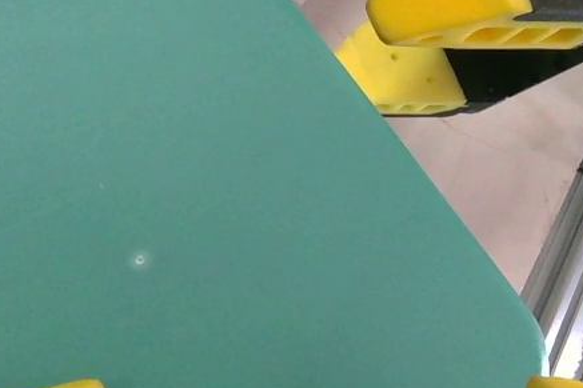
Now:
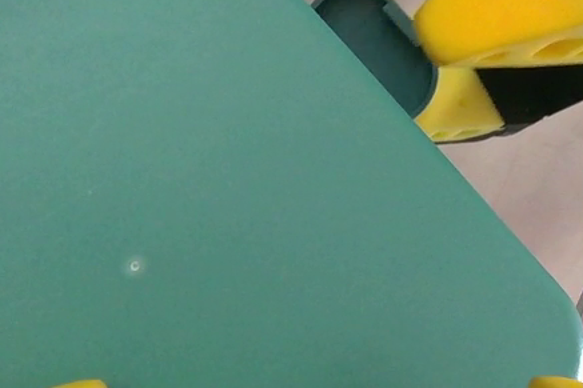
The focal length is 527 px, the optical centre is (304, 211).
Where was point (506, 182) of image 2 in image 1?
[454, 180]
